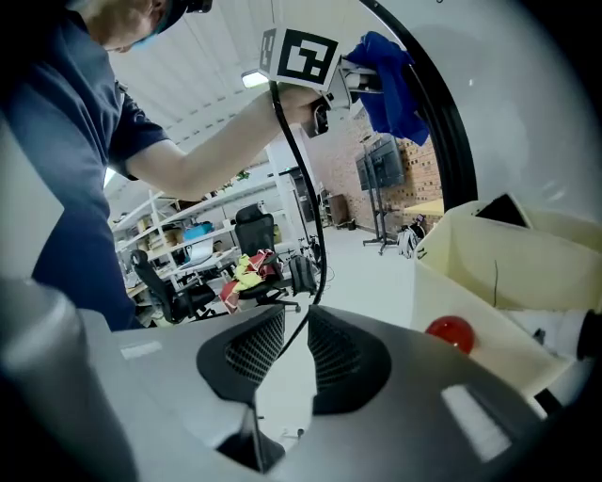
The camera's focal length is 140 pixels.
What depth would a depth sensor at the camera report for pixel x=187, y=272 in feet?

Roughly 5.0 feet from the viewpoint.

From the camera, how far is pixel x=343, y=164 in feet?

Roughly 10.5 feet.

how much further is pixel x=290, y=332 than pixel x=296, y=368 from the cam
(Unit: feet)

My estimate is 1.1 feet.

